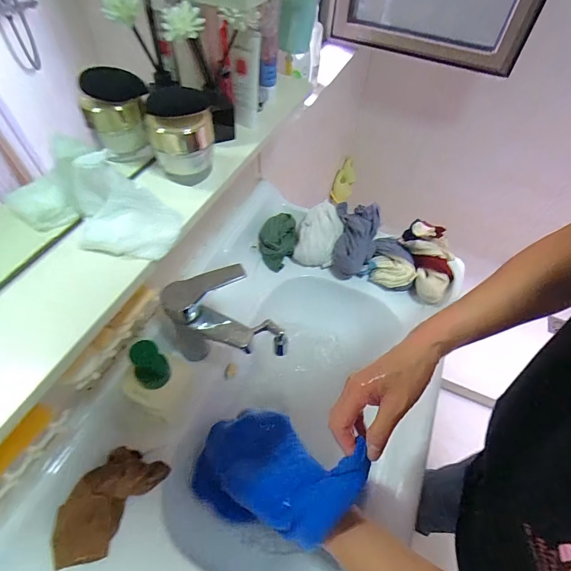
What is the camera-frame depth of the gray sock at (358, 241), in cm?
76.9
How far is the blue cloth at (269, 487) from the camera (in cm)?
48.5
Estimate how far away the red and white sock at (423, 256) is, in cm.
73.2
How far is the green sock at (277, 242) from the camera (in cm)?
78.9
